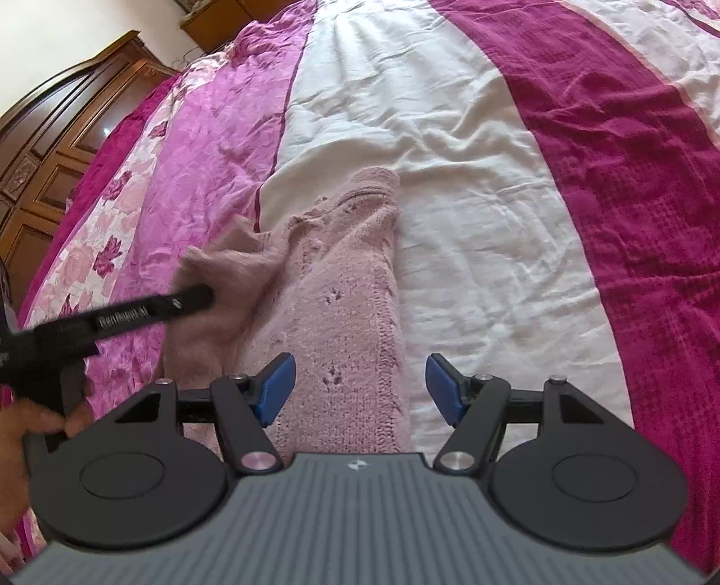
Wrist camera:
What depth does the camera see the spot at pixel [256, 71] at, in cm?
67.1 centimetres
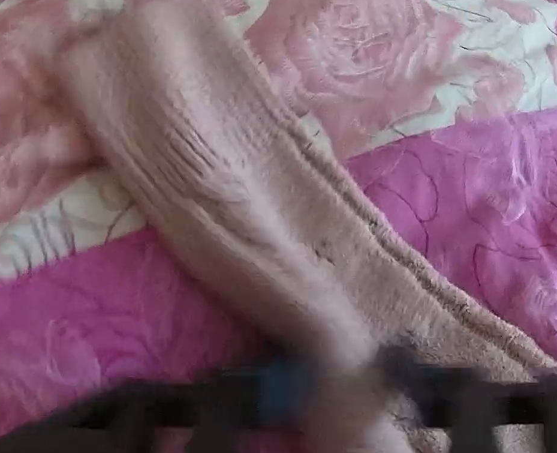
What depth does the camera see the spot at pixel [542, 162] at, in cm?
21.4 centimetres
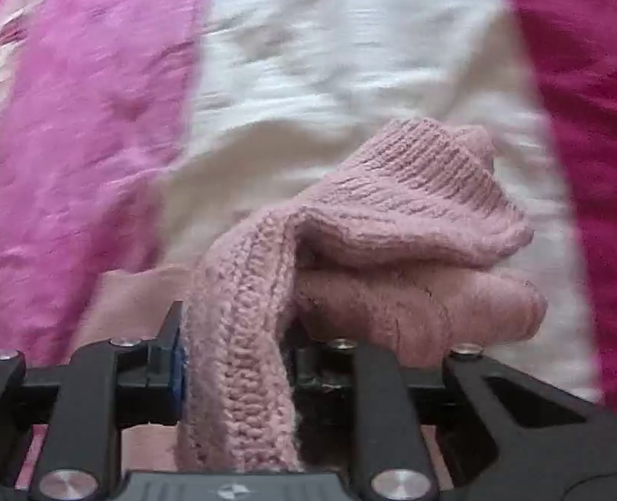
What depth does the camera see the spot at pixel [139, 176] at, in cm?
45.5 centimetres
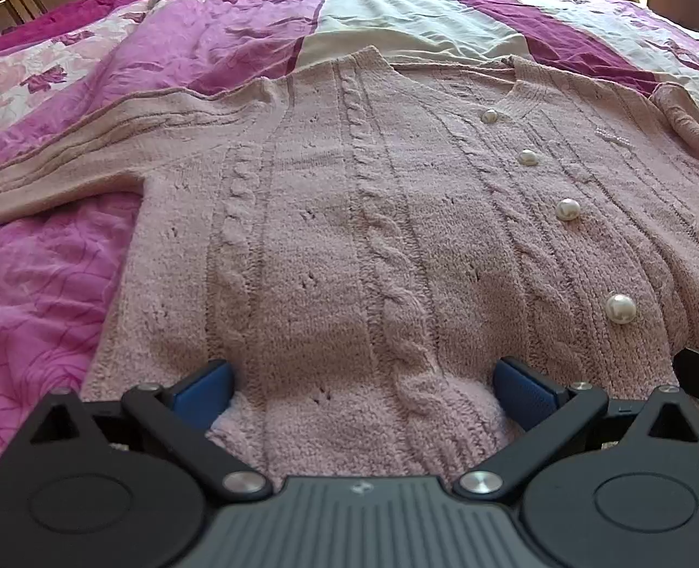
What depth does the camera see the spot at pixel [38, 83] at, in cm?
44.5 centimetres
